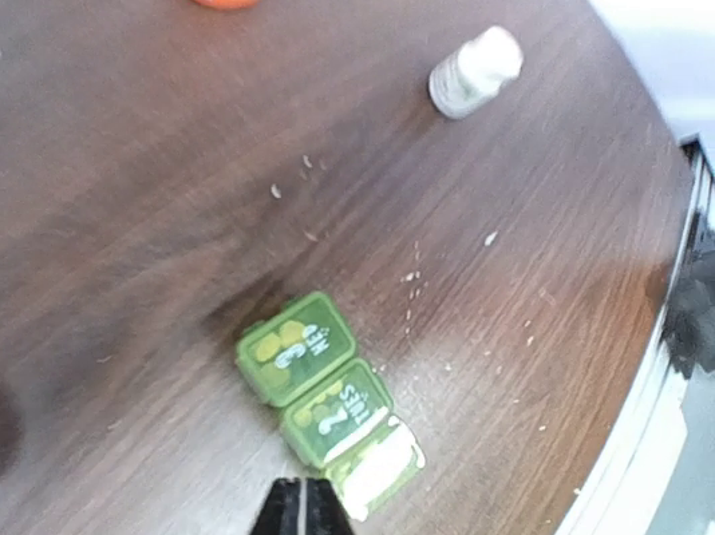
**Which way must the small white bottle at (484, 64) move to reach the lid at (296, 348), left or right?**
left

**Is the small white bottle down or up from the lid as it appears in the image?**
up

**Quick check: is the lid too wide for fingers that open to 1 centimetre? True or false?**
true

